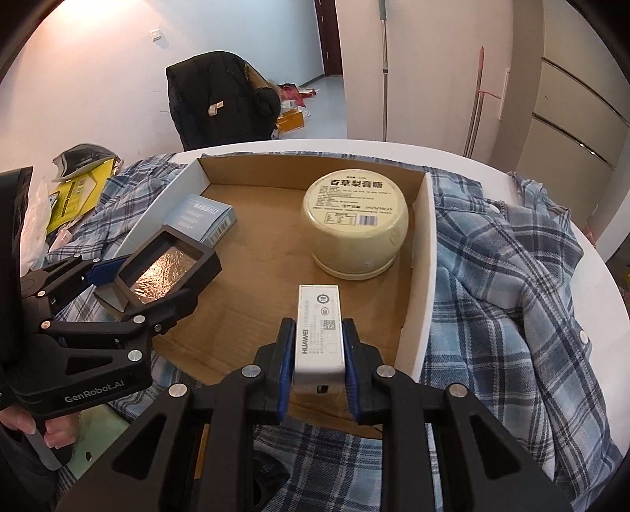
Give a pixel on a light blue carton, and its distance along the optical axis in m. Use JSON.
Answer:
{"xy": [205, 217], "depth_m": 0.200}

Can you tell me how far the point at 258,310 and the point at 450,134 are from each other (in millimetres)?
1465

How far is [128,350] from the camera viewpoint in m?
0.083

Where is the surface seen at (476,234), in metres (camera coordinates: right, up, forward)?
(0.133, 0.023, 0.165)

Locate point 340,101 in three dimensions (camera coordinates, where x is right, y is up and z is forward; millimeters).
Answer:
(302, 1869, 2347)

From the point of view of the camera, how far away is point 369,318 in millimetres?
154

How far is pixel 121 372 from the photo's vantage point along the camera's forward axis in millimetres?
72

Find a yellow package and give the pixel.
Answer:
(79, 193)

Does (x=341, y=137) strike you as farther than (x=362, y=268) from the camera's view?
Yes

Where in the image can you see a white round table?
[591,256]

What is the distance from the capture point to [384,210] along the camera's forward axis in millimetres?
140

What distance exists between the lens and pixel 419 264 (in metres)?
0.147

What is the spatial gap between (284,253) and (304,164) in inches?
3.23

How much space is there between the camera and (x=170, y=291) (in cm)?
13.8

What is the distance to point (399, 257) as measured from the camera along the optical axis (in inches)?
6.89

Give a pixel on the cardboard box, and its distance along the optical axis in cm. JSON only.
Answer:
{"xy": [244, 169], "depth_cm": 22.9}

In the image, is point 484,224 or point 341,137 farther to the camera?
point 341,137

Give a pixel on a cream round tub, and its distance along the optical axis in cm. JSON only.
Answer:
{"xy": [354, 221], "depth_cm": 13.9}

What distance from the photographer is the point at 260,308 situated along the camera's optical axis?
168 millimetres

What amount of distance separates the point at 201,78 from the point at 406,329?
144.1 centimetres

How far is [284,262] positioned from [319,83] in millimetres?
3879

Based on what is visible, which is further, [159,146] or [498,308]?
[159,146]

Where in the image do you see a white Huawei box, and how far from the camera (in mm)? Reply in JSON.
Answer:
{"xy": [318, 335], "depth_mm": 99}
